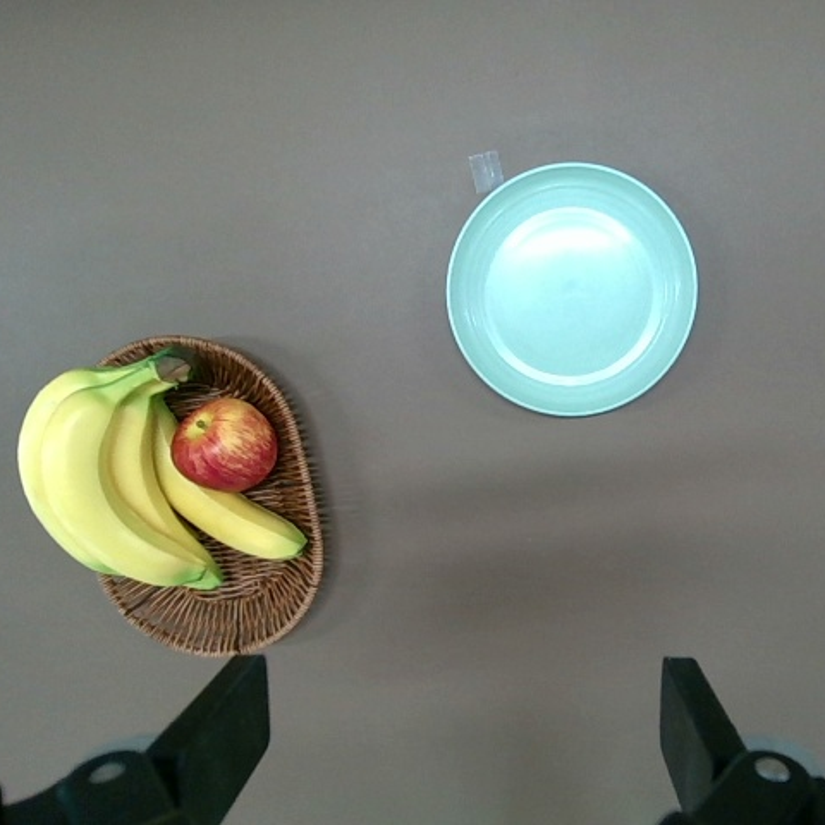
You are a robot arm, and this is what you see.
Determine the physical width of the plate at (569,279).
[A] 302 mm [B] 464 mm [C] 197 mm
Answer: C
Give me the direct distance from the brown wicker basket at (265,597) to the plate at (569,279).
[A] 380 mm [B] 225 mm
Answer: A
what depth is the brown wicker basket at (265,597) at
[A] 305 mm [B] 584 mm
Answer: B
